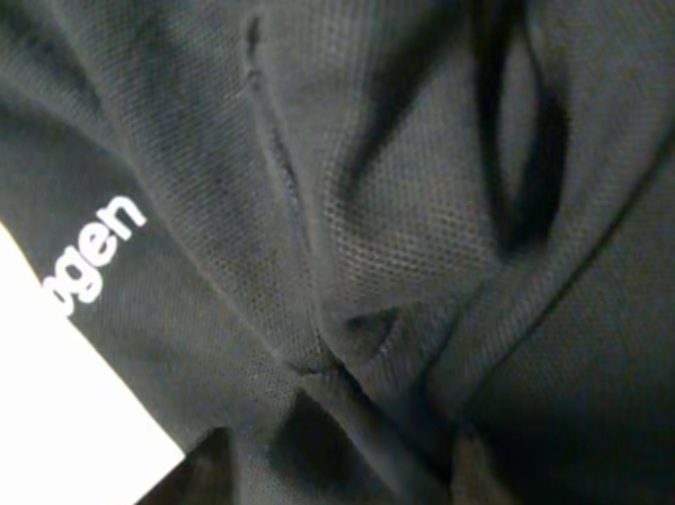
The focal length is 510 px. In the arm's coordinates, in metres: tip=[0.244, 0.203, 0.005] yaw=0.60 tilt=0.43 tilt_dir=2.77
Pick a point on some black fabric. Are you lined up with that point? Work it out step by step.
Black fabric: pixel (488, 210)
Going straight down, the gripper lands at: (350, 452)
Gap right in the image ~ 0.026 m
Gap up in the image ~ 0.047 m
Image right, in the arm's axes = (cos(yaw), sin(yaw)) = (cos(0.60), sin(0.60)) = (0.825, 0.565)
Image up, in the arm's axes = (-sin(yaw), cos(yaw)) = (-0.565, 0.825)
Move = gap right * image right + gap up * image up = 0.026 * (0.825, 0.565) + 0.047 * (-0.565, 0.825) = (-0.005, 0.053) m
Goal = tip + move = (0.244, 0.203) + (-0.005, 0.053) = (0.239, 0.256) m
Distance to move = sqrt((-0.005)**2 + 0.053**2) = 0.053 m
Lined up (within 0.02 m)? 0.053 >= 0.02, so no
